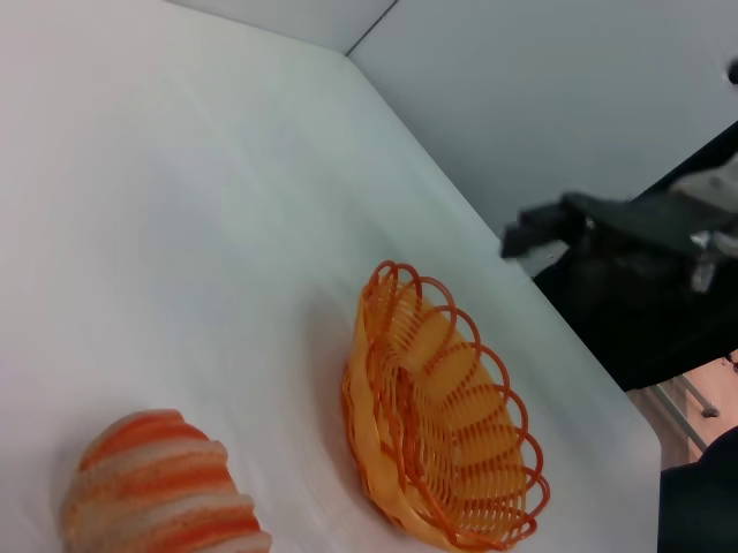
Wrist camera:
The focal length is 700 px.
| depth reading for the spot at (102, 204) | 34 centimeters |
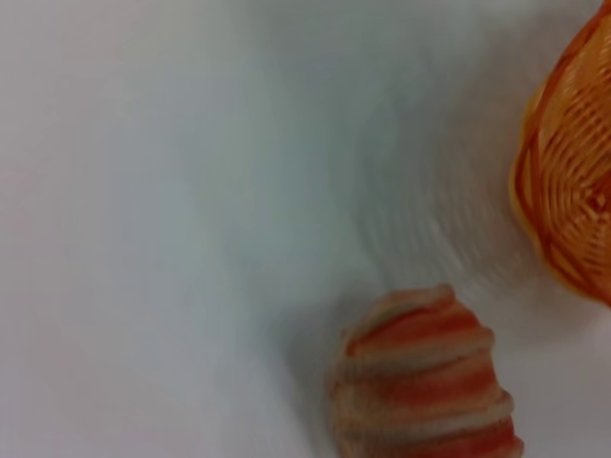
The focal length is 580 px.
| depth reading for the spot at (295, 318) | 22 centimeters |
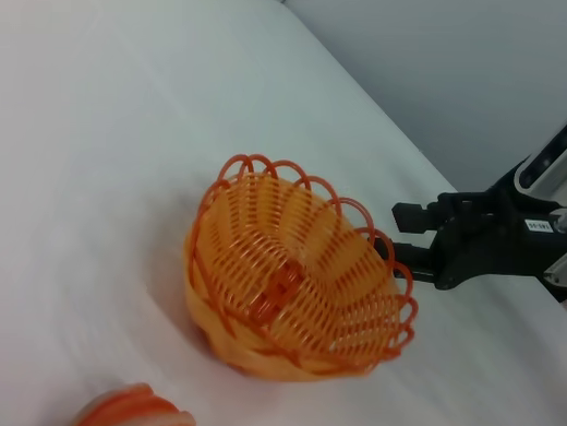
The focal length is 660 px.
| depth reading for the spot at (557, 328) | 73 centimeters |
